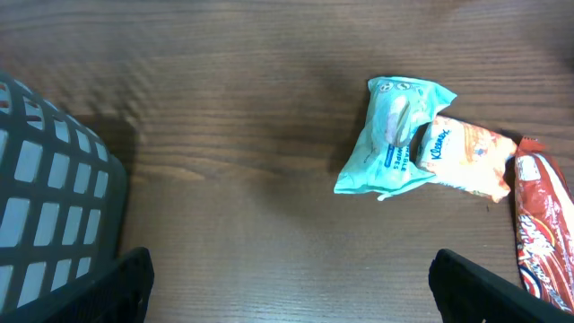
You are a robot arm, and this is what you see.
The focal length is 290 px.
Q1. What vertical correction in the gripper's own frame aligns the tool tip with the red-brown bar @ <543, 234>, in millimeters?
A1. 83 mm down

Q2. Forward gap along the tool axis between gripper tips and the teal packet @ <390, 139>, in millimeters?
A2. 146 mm

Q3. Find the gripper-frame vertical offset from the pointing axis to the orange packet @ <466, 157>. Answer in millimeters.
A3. 27 mm down

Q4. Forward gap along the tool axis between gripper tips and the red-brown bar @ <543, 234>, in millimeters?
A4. 113 mm

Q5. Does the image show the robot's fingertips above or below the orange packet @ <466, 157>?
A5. below

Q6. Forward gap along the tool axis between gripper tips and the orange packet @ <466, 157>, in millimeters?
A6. 141 mm

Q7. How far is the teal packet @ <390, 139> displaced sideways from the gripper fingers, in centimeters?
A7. 8.1 cm right

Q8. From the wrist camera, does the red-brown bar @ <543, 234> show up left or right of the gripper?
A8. right

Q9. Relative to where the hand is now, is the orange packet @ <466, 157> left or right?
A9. right

